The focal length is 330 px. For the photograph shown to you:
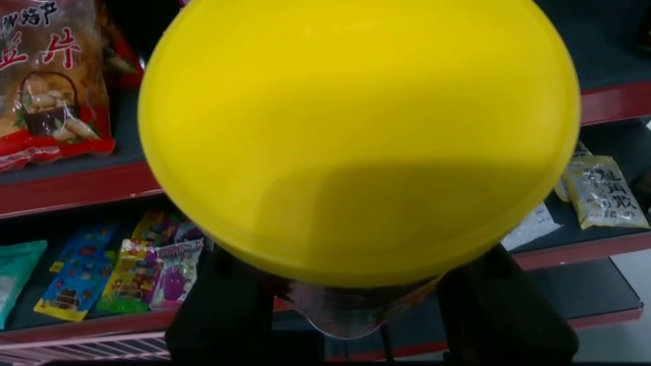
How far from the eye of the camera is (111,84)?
475mm

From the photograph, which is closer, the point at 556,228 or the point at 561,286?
the point at 556,228

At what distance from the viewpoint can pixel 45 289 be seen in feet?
2.668

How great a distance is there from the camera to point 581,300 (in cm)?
99.6

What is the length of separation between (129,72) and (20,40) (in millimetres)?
115

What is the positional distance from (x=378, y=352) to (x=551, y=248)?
1.748 feet

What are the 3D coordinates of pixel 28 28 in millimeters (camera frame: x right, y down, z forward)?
(-356, -193, 394)

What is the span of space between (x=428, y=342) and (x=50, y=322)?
3.194ft

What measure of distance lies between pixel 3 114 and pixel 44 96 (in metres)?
0.057

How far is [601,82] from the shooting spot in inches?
13.82

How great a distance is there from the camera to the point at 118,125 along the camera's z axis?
41.2 cm

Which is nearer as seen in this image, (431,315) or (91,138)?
(91,138)

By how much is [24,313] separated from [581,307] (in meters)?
1.509

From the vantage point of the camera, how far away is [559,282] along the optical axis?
103.3 centimetres

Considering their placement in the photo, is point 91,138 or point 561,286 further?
point 561,286

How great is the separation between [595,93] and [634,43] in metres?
0.117

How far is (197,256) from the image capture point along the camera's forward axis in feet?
2.328

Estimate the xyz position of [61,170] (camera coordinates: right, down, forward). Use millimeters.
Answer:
(-302, -23, 375)

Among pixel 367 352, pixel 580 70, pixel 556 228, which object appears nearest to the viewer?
pixel 580 70

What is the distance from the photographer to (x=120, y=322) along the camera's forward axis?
733mm

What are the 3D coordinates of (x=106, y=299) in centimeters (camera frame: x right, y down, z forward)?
(-48.8, 24.3, 73.0)

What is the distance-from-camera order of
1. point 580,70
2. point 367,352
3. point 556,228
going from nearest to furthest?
point 580,70 → point 556,228 → point 367,352

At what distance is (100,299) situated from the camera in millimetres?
741
